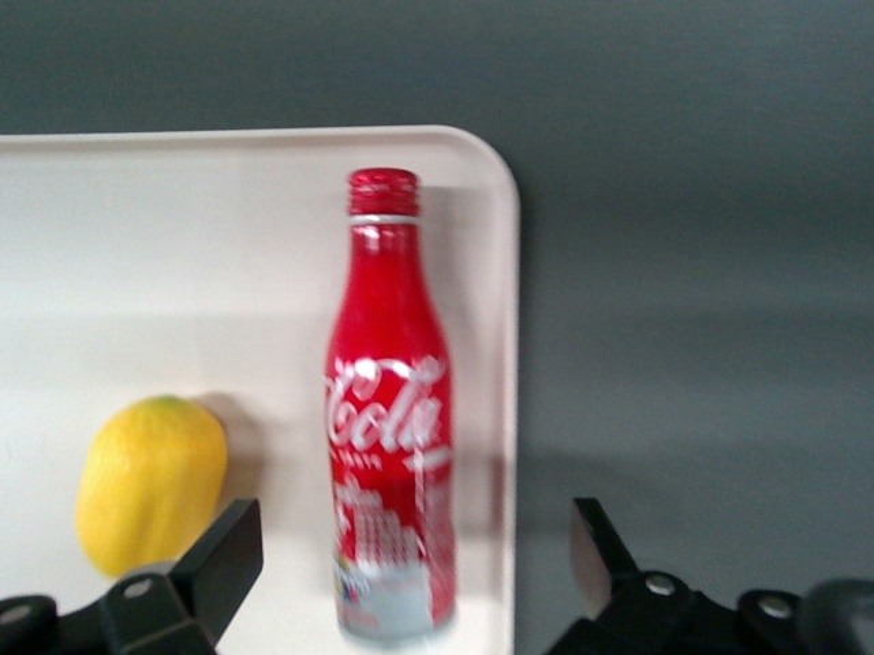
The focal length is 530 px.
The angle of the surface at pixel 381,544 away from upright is 87°.
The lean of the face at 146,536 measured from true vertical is 55°.
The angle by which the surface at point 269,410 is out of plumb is 89°.
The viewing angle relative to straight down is 7°.
